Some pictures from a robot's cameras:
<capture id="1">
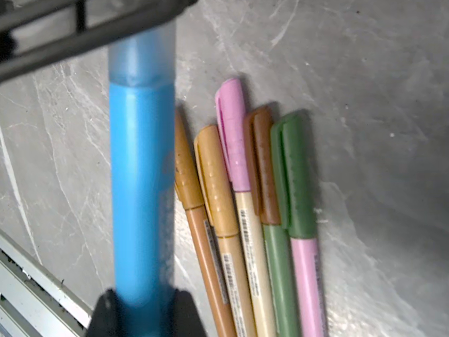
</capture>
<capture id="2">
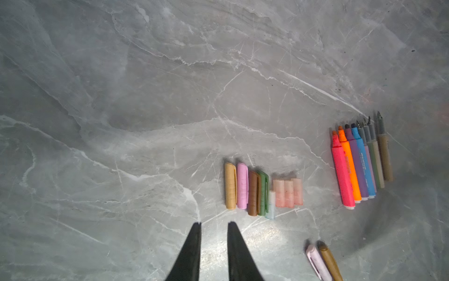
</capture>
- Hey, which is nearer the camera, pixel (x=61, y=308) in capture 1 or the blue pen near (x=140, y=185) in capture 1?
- The blue pen near (x=140, y=185) in capture 1.
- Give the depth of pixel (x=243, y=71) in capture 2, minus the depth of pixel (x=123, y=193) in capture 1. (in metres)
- 0.165 metres.
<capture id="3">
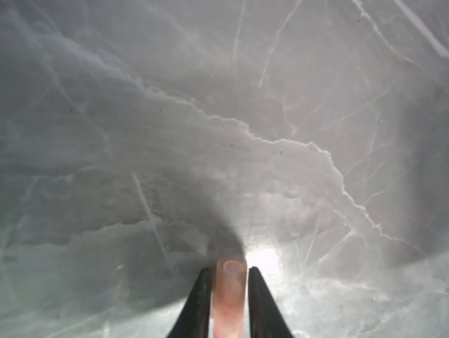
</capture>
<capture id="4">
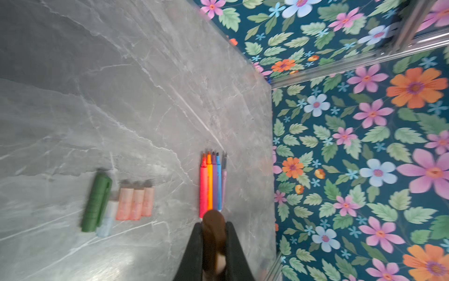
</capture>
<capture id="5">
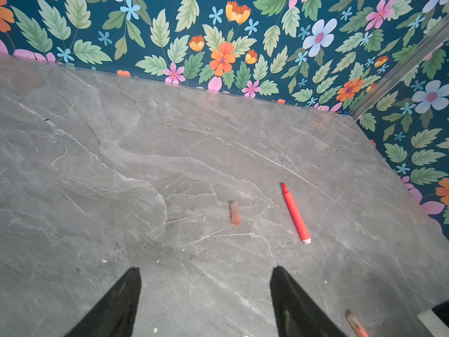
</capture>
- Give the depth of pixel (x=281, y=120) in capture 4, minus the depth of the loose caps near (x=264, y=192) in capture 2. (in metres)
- 0.523 metres.
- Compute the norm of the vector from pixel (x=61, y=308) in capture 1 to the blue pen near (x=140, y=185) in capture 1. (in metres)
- 0.235 metres.
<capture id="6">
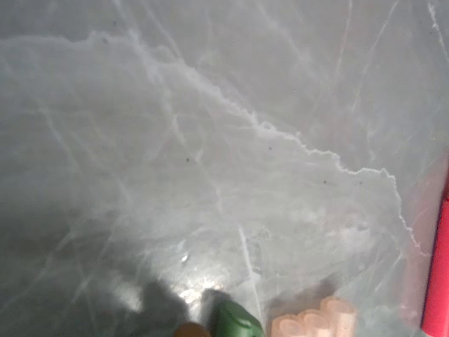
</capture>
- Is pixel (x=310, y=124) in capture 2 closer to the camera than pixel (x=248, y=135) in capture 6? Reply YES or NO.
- NO.
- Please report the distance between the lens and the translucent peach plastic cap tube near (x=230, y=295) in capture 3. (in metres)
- 0.088 metres.
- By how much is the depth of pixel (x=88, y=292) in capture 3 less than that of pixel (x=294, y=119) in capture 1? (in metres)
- 0.108 metres.
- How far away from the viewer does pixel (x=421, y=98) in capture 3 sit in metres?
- 0.114 metres.
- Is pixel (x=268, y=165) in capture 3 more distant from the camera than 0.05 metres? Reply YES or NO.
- YES.
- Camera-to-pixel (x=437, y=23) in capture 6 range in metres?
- 0.163 metres.
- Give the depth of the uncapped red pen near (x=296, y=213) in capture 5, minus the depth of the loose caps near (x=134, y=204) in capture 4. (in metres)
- 0.184 metres.
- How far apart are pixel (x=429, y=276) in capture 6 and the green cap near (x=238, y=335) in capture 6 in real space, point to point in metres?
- 0.183 metres.
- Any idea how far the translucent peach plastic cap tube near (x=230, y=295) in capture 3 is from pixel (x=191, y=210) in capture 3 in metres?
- 0.042 metres.
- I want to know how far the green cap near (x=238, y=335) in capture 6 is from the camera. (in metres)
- 0.092 metres.
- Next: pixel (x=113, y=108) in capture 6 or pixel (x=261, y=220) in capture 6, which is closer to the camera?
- Pixel (x=113, y=108) in capture 6.
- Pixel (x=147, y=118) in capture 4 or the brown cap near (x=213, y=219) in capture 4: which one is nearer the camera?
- The brown cap near (x=213, y=219) in capture 4.
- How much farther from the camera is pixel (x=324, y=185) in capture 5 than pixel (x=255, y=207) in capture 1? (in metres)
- 0.292 metres.
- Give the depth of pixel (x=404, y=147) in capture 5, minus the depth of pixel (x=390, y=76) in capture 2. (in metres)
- 0.369 metres.
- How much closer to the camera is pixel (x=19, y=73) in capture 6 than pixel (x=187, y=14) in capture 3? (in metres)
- 0.022 metres.
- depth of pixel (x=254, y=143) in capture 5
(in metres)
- 0.486 metres.
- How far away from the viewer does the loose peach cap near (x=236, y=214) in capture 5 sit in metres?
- 0.342 metres.
